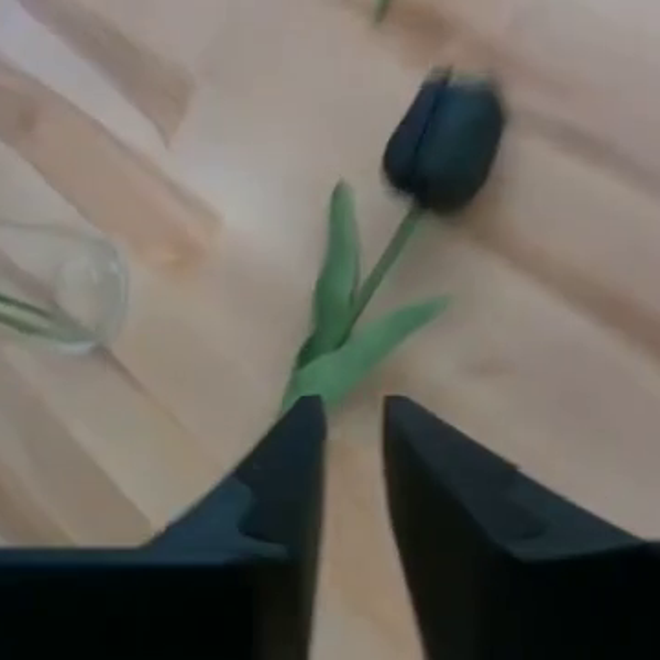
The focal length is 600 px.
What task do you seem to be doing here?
I seem to be picking up a flower, probably to put it in the clear glass container.
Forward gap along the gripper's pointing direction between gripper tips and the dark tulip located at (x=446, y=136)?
About 9.7 centimeters.
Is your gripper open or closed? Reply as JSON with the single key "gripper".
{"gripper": "open"}
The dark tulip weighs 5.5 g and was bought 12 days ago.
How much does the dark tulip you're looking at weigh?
5.5 g
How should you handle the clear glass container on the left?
Avoid bumping or squeezing it hard, since it could tip over or break.
